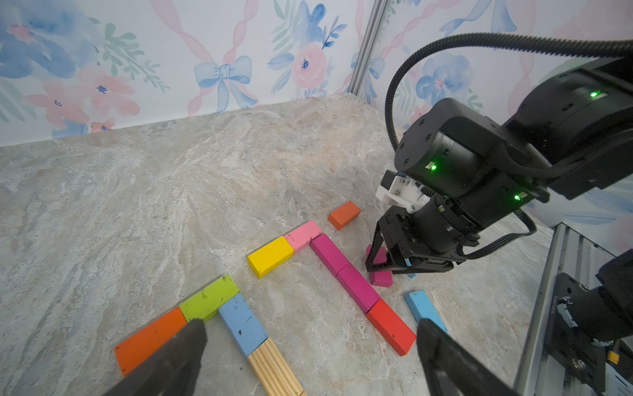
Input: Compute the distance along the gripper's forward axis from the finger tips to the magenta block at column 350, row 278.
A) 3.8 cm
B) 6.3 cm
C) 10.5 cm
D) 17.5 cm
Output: D
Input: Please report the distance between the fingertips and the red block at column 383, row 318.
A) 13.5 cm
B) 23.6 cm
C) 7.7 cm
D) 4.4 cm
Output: B
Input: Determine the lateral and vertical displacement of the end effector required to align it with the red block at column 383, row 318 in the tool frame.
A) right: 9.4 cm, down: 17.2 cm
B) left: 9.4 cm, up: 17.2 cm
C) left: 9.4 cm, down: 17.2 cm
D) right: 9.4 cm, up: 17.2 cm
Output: A
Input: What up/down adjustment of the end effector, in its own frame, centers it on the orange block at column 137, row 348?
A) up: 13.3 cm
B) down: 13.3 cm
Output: B
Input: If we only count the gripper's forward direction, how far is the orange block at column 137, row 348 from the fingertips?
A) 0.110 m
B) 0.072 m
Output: B
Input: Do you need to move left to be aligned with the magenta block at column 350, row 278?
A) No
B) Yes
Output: A
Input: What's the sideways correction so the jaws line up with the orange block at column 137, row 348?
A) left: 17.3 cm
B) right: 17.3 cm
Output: A
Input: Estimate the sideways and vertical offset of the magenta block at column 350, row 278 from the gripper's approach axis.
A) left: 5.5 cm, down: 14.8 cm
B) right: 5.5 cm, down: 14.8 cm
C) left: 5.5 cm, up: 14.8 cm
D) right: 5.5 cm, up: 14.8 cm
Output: B
